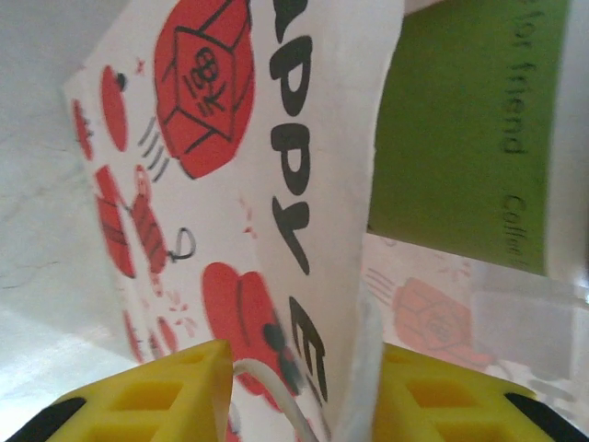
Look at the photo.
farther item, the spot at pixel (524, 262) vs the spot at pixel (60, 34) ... spot at pixel (60, 34)
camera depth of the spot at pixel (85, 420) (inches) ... 2
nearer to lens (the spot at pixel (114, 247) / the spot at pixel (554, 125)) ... spot at pixel (554, 125)
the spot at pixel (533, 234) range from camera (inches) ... 3
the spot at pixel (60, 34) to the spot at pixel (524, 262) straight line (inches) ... 11
